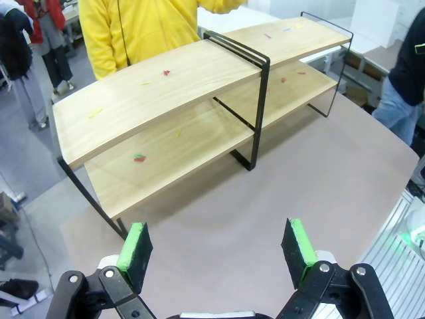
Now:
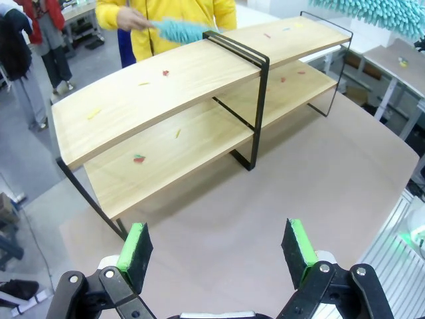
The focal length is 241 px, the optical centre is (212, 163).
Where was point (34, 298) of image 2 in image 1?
[33, 297]
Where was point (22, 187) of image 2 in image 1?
[22, 186]
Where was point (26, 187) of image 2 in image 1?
[27, 186]
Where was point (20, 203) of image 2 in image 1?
[20, 203]
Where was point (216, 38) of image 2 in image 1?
[217, 38]
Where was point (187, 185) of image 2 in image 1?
[187, 184]
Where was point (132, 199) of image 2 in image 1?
[133, 198]
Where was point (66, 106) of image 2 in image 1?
[67, 105]
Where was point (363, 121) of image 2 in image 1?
[364, 122]
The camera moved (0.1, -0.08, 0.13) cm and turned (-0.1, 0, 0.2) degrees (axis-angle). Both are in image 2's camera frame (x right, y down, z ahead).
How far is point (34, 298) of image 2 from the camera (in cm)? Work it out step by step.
Match in image 1: (33, 297)
Lens distortion: too large to triangulate
Depth ≈ 103.1 cm
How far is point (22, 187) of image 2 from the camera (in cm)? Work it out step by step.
Match in image 1: (22, 186)
Lens distortion: too large to triangulate
Depth ≈ 156.8 cm
